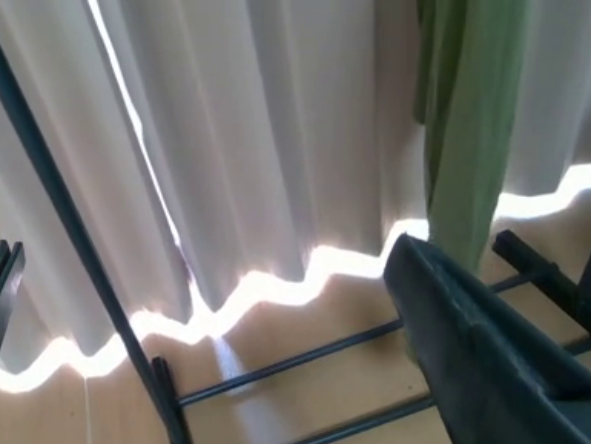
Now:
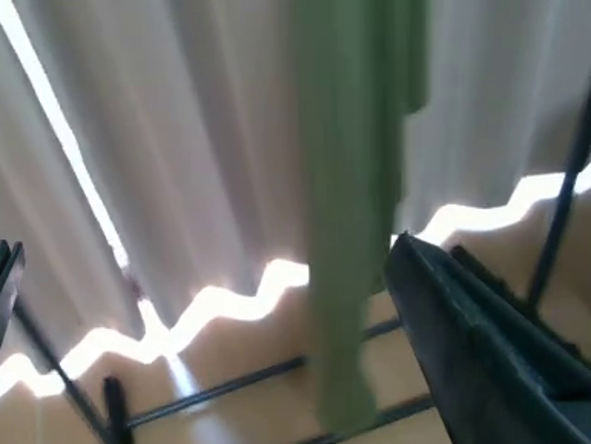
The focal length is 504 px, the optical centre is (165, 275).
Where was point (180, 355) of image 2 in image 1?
[225, 337]
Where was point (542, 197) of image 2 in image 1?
[589, 186]
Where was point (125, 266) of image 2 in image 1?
[180, 247]
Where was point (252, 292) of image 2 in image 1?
[299, 277]
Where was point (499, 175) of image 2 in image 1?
[546, 164]
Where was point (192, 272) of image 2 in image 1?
[240, 256]
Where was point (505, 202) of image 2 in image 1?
[553, 189]
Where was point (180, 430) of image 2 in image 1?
[230, 410]
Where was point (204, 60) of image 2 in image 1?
[273, 41]
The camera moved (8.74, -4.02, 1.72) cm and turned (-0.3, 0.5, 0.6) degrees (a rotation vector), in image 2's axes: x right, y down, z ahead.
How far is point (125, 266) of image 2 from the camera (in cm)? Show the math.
In image 1: (180, 247)
Lens distortion: small
Without the rotation = (180, 247) rotated by (0.3, -0.5, -0.6) degrees = (175, 244)
Shift in x = 175 - 125 = 50 px
Pixels from centre = 175 - 165 = 10 px
Depth = (focal length × move right - pixels from centre × move ahead) / shift = (504 × 8.74 - 10 × 1.72) / 50 = (4404.96 - 17.2) / 50 = 4387.76 / 50 = 87.8 cm
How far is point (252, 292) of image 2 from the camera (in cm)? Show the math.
In image 1: (299, 277)
Lens distortion: small
Without the rotation = (299, 277) rotated by (0.3, -0.5, -0.6) degrees = (294, 273)
Shift in x = 294 - 252 = 42 px
Pixels from centre = 294 - 165 = 129 px
Depth = (focal length × move right - pixels from centre × move ahead) / shift = (504 × 8.74 - 129 × 1.72) / 42 = (4404.96 - 221.88) / 42 = 4183.08 / 42 = 99.6 cm
